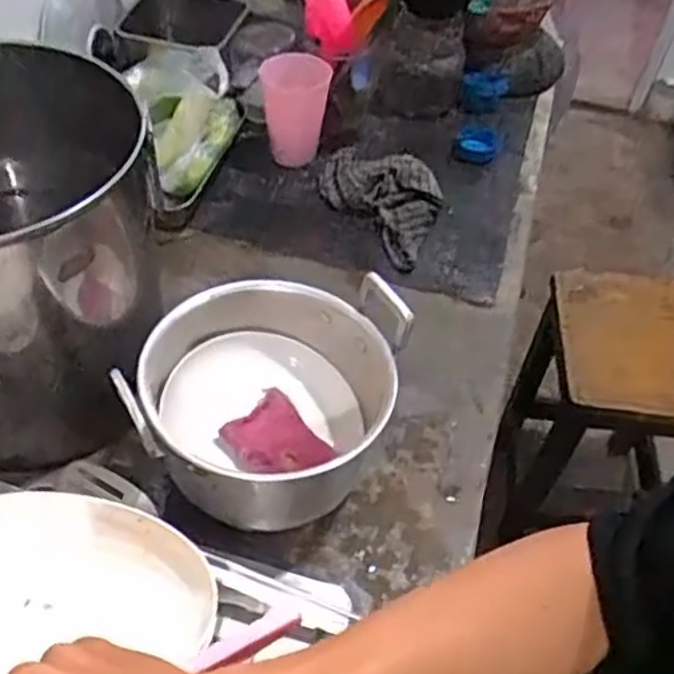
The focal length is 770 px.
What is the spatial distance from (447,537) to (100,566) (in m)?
0.310

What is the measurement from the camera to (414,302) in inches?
34.58

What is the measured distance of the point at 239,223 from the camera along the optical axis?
943 mm

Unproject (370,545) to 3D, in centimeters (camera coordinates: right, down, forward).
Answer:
(3.0, 18.7, 68.7)

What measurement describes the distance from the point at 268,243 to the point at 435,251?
197mm

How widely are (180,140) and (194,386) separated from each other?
1.146 feet

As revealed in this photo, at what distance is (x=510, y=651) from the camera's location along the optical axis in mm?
355

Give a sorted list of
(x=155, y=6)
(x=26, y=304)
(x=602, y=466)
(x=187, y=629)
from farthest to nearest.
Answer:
1. (x=602, y=466)
2. (x=155, y=6)
3. (x=26, y=304)
4. (x=187, y=629)

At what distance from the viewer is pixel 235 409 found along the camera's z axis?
716 mm

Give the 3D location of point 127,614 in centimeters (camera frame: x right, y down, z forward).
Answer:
(-15.1, 20.1, 53.6)

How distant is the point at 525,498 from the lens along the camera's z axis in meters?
1.560

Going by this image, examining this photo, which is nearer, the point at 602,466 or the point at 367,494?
the point at 367,494

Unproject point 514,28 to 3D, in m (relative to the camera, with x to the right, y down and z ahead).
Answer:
(0.236, -0.414, 1.099)

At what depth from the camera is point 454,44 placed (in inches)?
40.53

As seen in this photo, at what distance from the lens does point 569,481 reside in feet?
5.175

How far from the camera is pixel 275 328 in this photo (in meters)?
0.743

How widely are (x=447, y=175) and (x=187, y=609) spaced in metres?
0.654

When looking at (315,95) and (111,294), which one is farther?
(315,95)

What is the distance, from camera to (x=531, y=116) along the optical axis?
1.123 metres

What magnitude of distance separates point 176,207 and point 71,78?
247mm

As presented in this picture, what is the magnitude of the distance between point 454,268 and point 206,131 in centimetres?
34.4

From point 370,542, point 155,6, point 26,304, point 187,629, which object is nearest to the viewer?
point 187,629

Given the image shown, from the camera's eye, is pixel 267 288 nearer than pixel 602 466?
Yes
